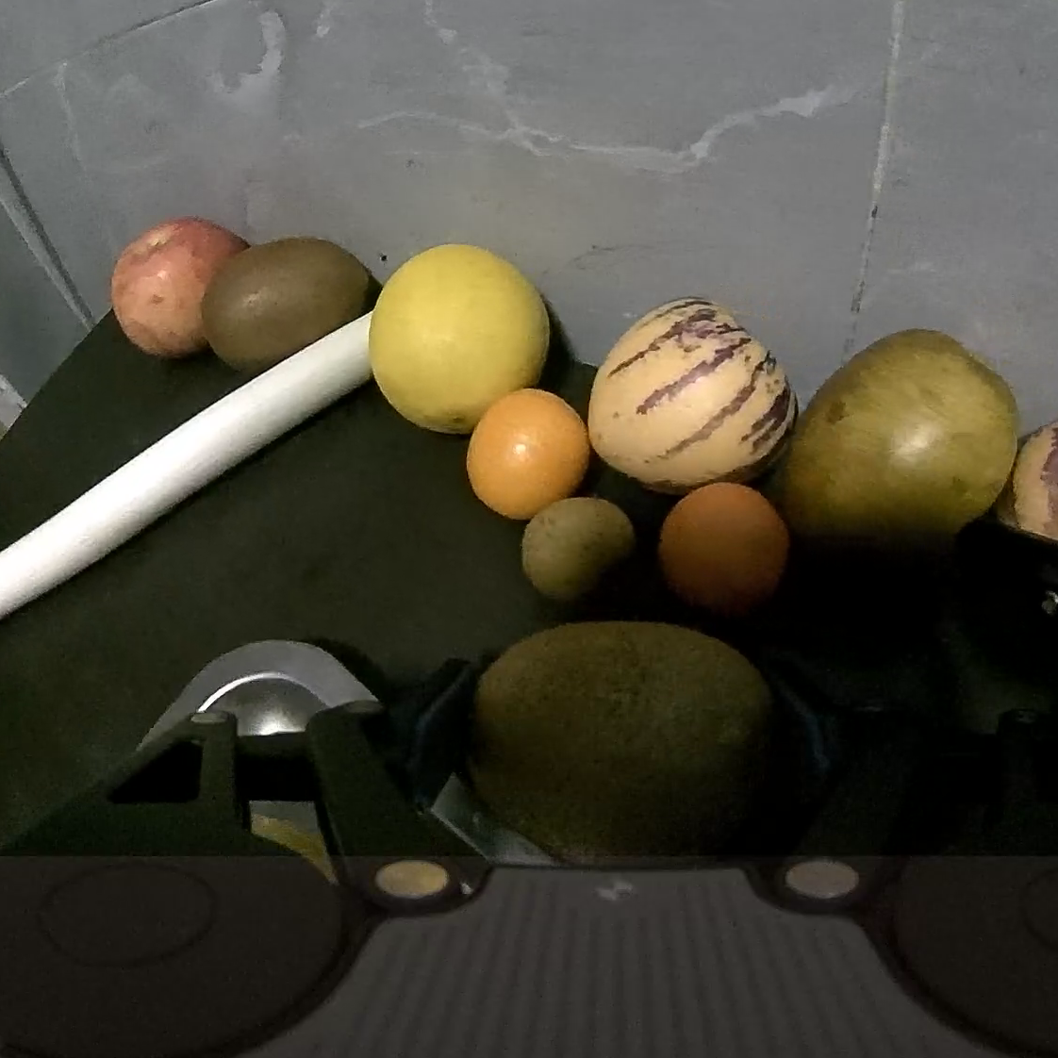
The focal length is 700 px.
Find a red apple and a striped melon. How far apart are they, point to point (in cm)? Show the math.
Red apple: at (162, 276), depth ≈ 22.5 cm
Striped melon: at (691, 404), depth ≈ 16.7 cm
Offset in the image plane ≈ 21.3 cm
Depth offset = 22.5 - 16.7 = 5.8 cm
Distance = √(offset in the image plane² + depth offset²) = √(21.3² + 5.8²) = 22.1 cm
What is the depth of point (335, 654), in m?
0.185
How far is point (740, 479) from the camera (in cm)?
17.9
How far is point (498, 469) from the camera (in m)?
0.181
